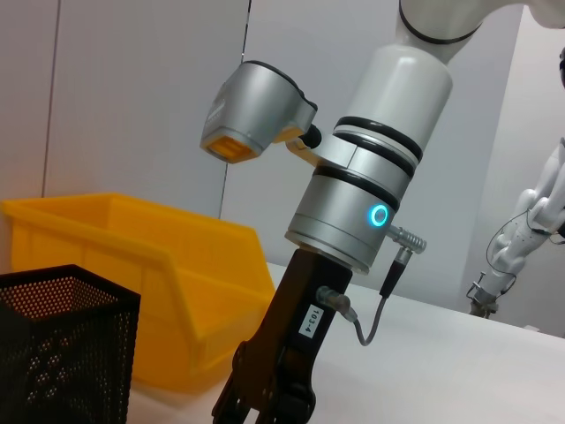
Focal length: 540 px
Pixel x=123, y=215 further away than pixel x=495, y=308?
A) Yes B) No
B)
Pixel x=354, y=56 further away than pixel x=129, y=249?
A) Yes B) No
A)
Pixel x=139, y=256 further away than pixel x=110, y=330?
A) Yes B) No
A)
